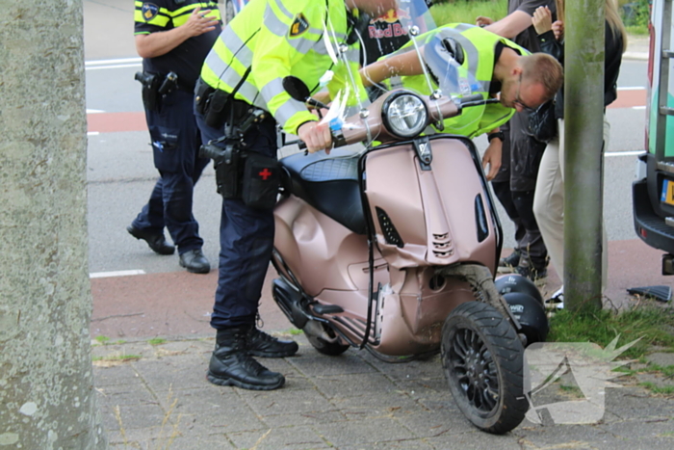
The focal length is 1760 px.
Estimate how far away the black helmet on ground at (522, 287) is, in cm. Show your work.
Edge pixels: (494, 281), (541, 294)
Physical span ≈ 21.8 cm
Span in the image = √((541 - 494)² + (294 - 281)²) = 49 px
Distance = focal length × physical span / span in the image = 1760 × 21.8 / 49 = 783.0 cm
